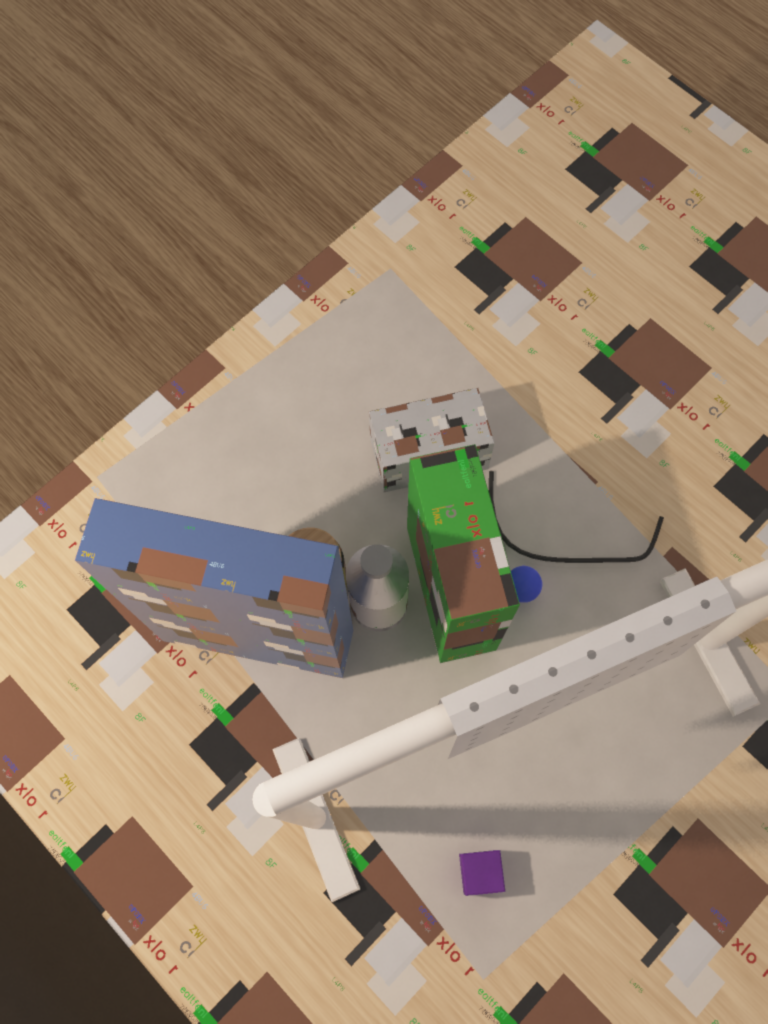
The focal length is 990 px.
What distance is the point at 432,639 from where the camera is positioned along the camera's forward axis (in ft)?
3.494

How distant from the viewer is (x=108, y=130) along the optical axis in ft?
7.667

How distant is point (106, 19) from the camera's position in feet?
8.026

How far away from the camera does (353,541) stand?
1.102m

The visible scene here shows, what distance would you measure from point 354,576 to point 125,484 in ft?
1.094

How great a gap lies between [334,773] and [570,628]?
502mm

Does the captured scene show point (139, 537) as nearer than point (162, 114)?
Yes

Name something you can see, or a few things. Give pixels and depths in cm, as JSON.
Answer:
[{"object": "box", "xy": [459, 553], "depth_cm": 87.8}]

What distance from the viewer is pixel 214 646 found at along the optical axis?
102.8cm

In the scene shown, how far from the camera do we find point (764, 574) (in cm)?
66.4

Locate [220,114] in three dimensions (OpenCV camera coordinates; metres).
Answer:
(-0.389, -0.946, 2.349)

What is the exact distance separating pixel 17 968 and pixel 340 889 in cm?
35.6

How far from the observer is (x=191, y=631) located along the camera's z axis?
969mm

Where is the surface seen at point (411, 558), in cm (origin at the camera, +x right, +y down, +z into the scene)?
(3.1, 5.2, 109.5)

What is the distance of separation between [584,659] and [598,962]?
473 millimetres

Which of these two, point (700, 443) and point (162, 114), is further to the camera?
point (162, 114)

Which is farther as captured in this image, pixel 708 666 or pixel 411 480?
pixel 708 666

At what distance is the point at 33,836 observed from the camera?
56.67 inches
